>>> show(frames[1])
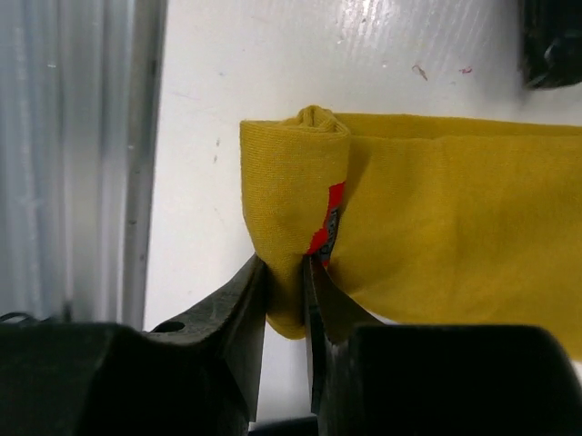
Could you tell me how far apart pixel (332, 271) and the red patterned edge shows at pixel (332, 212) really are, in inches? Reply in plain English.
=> The estimated distance from the red patterned edge shows at pixel (332, 212) to pixel (332, 271) is 1.1 in.
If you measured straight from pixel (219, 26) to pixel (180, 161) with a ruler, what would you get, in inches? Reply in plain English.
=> distance from pixel (219, 26) to pixel (180, 161) is roughly 2.5 in
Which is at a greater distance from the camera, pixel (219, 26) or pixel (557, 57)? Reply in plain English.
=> Of pixel (219, 26) and pixel (557, 57), the one farther from the camera is pixel (219, 26).
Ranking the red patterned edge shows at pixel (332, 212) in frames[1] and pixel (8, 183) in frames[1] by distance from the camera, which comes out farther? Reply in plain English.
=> Depth comparison of the red patterned edge shows at pixel (332, 212) in frames[1] and pixel (8, 183) in frames[1]: the farther is pixel (8, 183) in frames[1].
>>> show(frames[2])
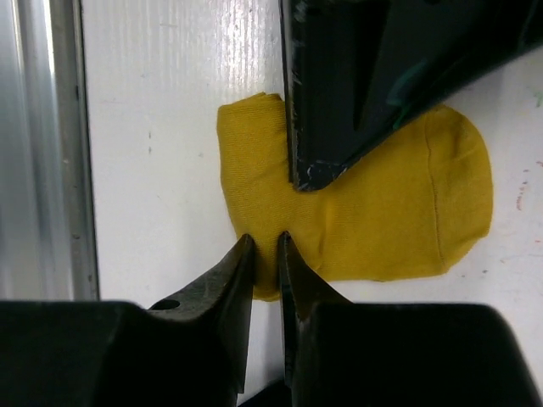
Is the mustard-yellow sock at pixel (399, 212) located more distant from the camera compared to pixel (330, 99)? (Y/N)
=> Y
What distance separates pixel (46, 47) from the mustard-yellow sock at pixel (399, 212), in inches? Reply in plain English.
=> Straight-line distance, pixel (46, 47) to the mustard-yellow sock at pixel (399, 212): 7.5 in.
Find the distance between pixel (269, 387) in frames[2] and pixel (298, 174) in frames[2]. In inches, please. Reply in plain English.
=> Measured point to point, pixel (269, 387) in frames[2] and pixel (298, 174) in frames[2] are 4.8 in apart.
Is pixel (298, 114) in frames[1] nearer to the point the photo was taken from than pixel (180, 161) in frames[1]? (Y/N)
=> Y
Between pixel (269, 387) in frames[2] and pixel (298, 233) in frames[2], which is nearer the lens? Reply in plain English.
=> Of pixel (269, 387) in frames[2] and pixel (298, 233) in frames[2], the one nearer the lens is pixel (298, 233) in frames[2].
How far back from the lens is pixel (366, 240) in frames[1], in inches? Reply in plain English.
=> Looking through the camera, pixel (366, 240) in frames[1] is about 5.4 in away.
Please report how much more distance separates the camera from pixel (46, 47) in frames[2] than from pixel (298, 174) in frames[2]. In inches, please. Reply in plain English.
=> Along the optical axis, pixel (46, 47) in frames[2] lies beyond pixel (298, 174) in frames[2] by 1.4 in.
